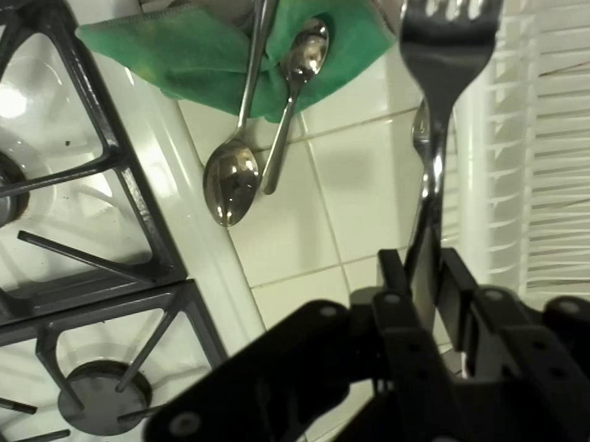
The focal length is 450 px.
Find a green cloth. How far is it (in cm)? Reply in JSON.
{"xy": [179, 48], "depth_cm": 26.4}
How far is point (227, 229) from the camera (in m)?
0.362
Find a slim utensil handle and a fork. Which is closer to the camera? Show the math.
Slim utensil handle: pixel (271, 172), depth: about 33.8 cm
Fork: pixel (447, 43), depth: about 13.5 cm
Depths: 13.5 < 33.8
Closer: fork
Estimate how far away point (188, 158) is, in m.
0.338
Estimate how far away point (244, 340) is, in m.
0.412
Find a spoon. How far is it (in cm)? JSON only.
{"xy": [302, 63], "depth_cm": 30.1}
